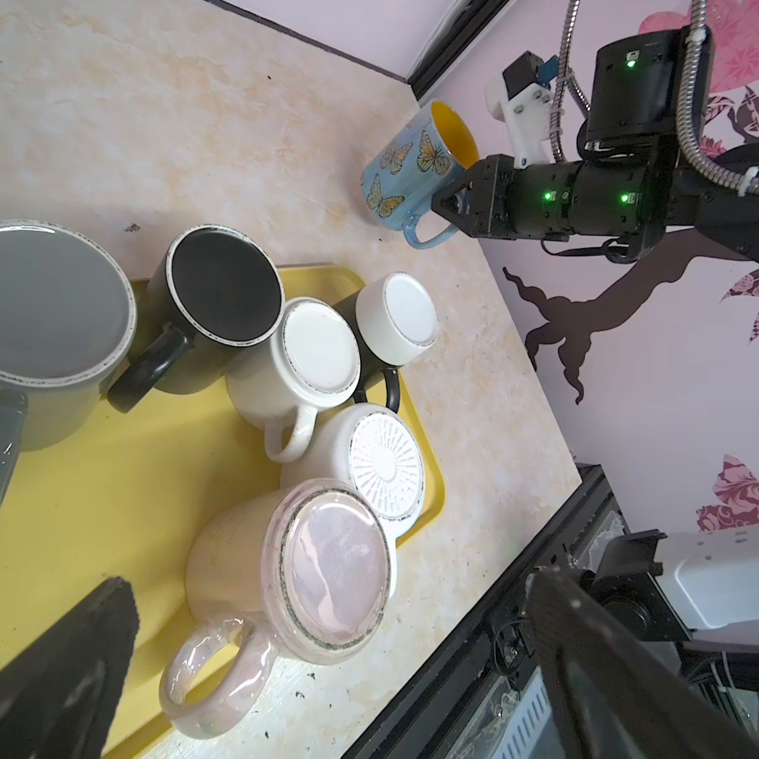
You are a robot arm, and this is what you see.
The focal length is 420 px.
**Question:** If a strip of tape covers one side edge of the picture far enough to hide the blue glazed mug at pixel 431,151 but not the grey mug at pixel 30,312, which edge is it on: right or left?
**Answer:** Right.

**Question:** If we want the grey mug at pixel 30,312 and the black mug at pixel 211,304 less likely to touch, which way should the grey mug at pixel 30,312 be nudged sideways in the picture, left or right?
**Answer:** Left.

**Question:** Suppose the black mug at pixel 211,304 gets nudged to the left in the picture; would it end up more centred?
**Answer:** No.

**Question:** If this image loads line by line from the bottom up, which of the grey mug at pixel 30,312 or the blue glazed mug at pixel 431,151 appears on screen first?
**Answer:** The grey mug.

**Question:** Suppose a radar at the camera lens pinged once. Would the echo off the black mug at pixel 211,304 arrive before the echo off the blue glazed mug at pixel 431,151?
**Answer:** Yes.

**Question:** If a depth map placed the grey mug at pixel 30,312 at the distance where the blue glazed mug at pixel 431,151 really is, would the mapped distance for the grey mug at pixel 30,312 be too low or too high?
**Answer:** Too high.

